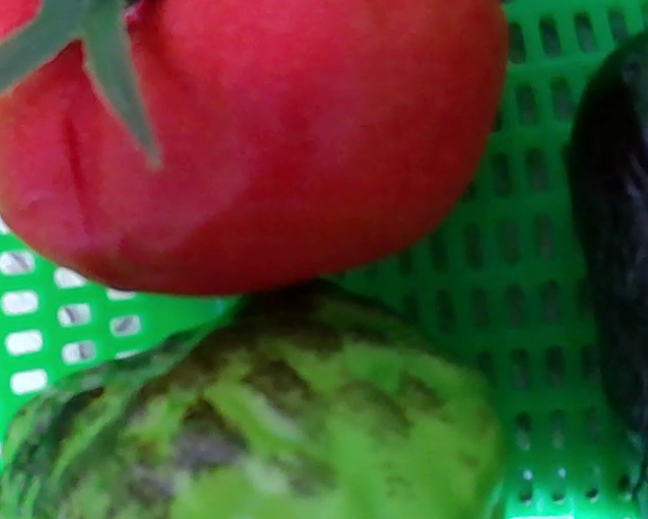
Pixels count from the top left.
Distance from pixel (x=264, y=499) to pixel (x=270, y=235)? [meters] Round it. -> 0.03
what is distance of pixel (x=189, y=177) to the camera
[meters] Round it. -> 0.08
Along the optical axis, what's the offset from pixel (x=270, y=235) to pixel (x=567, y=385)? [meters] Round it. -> 0.04
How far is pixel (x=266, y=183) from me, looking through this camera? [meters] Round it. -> 0.08
